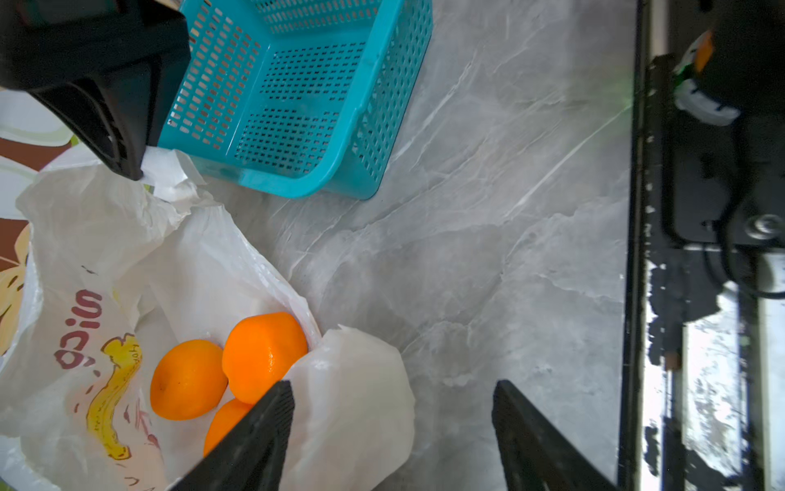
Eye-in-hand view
Between the orange located at [189, 379] and the teal lattice basket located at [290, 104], which lies closer to the gripper fingers? Reply in plain English.

Closer one's the orange.

